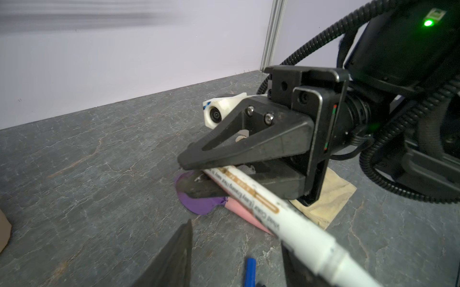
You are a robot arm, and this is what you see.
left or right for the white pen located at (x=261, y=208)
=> right
